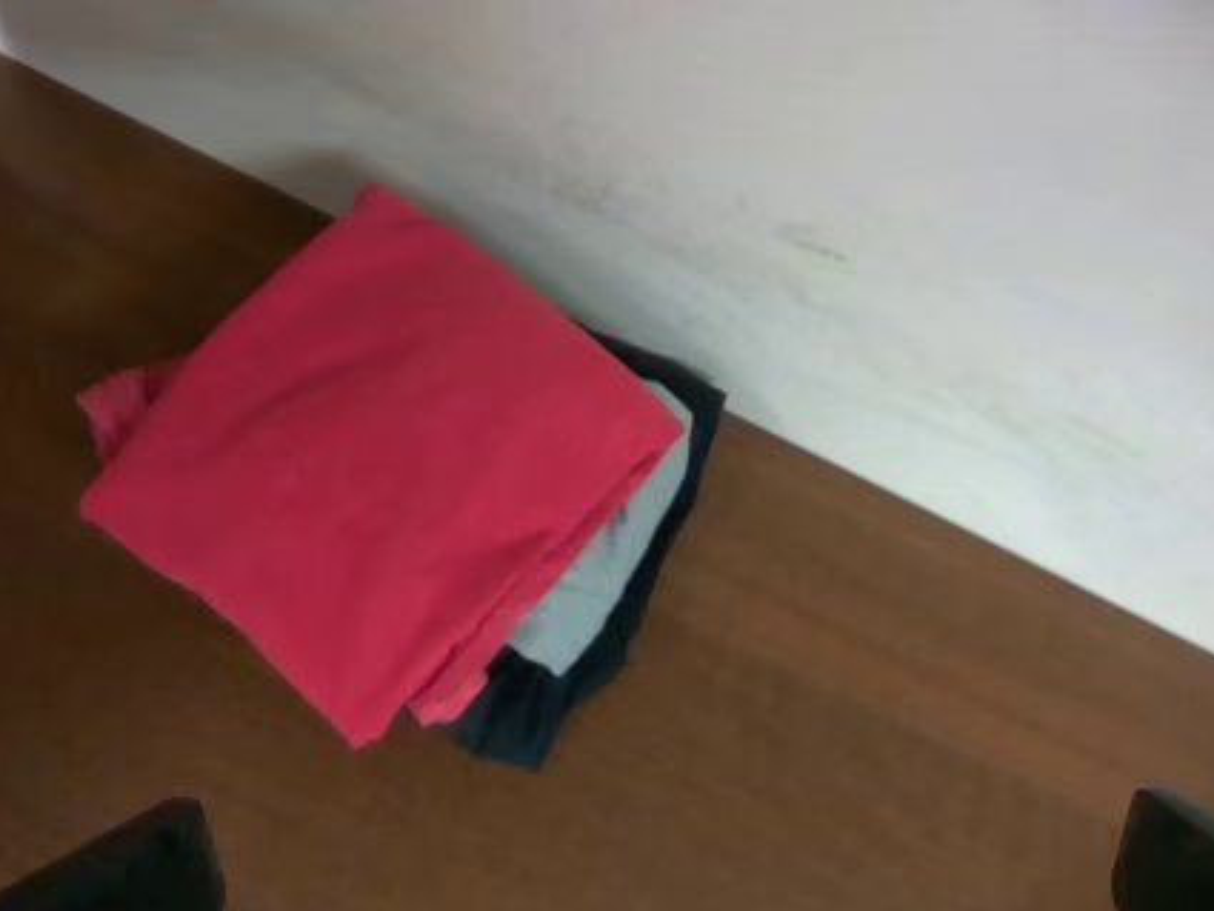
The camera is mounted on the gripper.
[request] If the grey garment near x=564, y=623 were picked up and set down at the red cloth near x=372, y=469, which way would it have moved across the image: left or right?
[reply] Left.
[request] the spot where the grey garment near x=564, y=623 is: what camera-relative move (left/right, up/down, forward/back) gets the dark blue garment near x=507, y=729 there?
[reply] 0.032 m to the right / 0.058 m up / 0.017 m back.
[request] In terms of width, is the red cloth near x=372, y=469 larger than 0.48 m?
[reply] No.
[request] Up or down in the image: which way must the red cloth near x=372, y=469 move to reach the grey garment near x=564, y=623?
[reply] Down.
